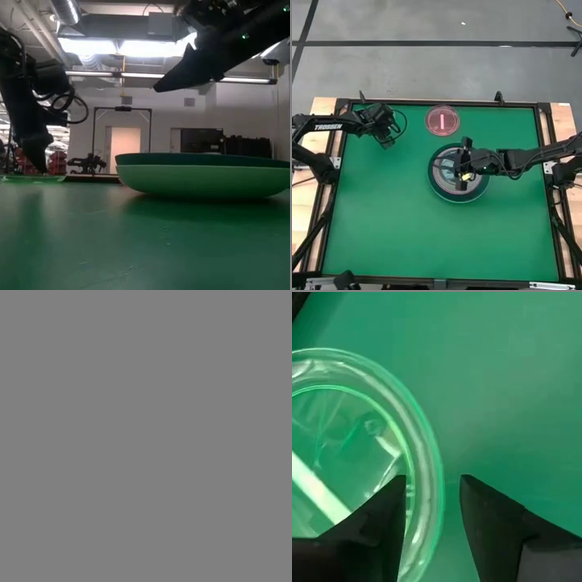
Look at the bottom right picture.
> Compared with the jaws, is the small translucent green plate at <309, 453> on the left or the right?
left
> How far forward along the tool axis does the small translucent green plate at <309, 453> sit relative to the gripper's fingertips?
4.6 cm
